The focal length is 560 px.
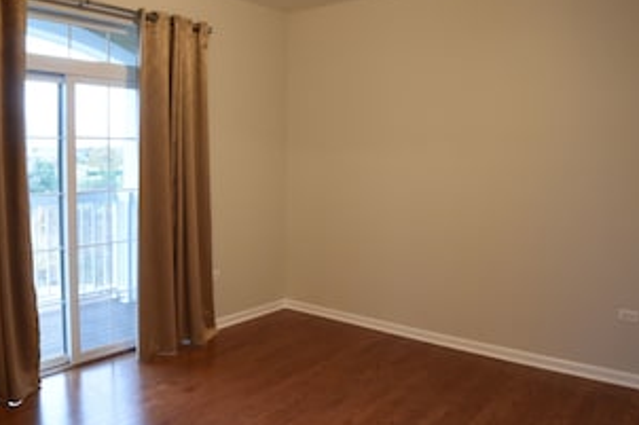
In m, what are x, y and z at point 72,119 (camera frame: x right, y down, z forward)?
(-1.61, -0.61, 3.52)

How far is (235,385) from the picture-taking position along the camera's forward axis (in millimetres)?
3450

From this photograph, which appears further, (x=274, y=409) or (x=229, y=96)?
(x=229, y=96)

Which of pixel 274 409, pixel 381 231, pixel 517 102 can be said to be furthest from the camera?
pixel 381 231

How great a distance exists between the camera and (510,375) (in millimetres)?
3728

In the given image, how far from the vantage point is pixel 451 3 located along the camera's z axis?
13.2 ft

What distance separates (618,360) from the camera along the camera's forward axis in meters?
3.60

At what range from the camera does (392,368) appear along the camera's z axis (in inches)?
149

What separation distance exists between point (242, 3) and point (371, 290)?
8.56ft

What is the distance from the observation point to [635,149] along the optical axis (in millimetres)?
3421

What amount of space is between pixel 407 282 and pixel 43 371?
2659 millimetres

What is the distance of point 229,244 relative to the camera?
4.62m

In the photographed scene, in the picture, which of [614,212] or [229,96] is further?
[229,96]

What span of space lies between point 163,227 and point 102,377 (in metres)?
1.05

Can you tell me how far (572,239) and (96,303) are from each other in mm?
3238

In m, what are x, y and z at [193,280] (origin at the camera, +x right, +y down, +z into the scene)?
(-0.94, 0.49, 4.09)

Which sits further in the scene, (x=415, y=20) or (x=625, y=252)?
(x=415, y=20)

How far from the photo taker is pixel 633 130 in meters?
3.42

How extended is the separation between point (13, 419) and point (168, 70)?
237 centimetres

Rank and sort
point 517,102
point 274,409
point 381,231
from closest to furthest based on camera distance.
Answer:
point 274,409
point 517,102
point 381,231

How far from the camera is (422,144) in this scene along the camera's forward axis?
4.26 meters

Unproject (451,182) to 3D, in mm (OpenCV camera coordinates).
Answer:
(964, -228, 4143)

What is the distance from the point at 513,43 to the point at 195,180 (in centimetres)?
243
